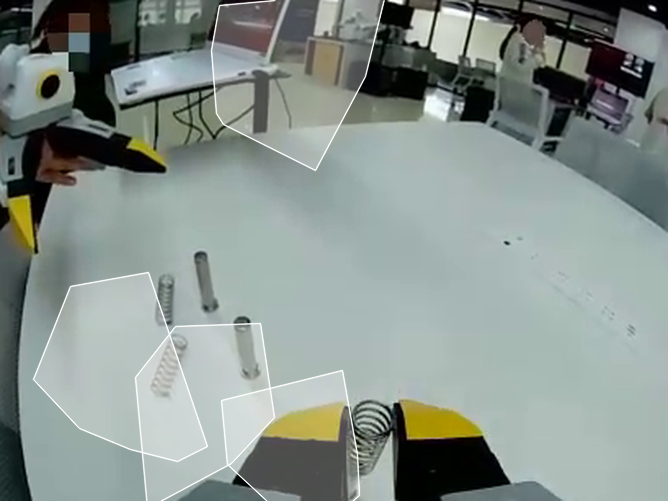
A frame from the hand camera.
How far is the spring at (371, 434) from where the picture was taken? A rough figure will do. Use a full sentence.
Along the camera's viewing axis, the spring at (371, 434) is 11 cm out.

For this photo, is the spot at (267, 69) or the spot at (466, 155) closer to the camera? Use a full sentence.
Of the spot at (267, 69) and the spot at (466, 155), the lower depth value goes to the spot at (267, 69).

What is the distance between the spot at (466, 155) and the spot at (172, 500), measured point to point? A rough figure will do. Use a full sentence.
In the real scene, the spot at (466, 155) and the spot at (172, 500) are separated by 78 cm, point to point.

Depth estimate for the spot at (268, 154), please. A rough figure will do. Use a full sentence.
Along the camera's viewing axis, the spot at (268, 154) is 59 cm out.

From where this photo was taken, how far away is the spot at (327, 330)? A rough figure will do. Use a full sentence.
The camera sees the spot at (327, 330) at a depth of 29 cm.

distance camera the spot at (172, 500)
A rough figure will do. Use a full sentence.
The estimated depth of the spot at (172, 500) from the camera is 16 cm.

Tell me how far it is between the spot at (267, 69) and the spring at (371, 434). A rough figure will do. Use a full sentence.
A straight line from the spot at (267, 69) to the spring at (371, 434) would be 53 cm long.

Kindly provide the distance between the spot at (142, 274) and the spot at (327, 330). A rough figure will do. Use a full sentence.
Between the spot at (142, 274) and the spot at (327, 330), the distance is 20 cm.

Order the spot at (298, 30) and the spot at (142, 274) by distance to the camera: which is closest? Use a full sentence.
The spot at (298, 30) and the spot at (142, 274) differ in depth, and the closer of them is the spot at (142, 274).

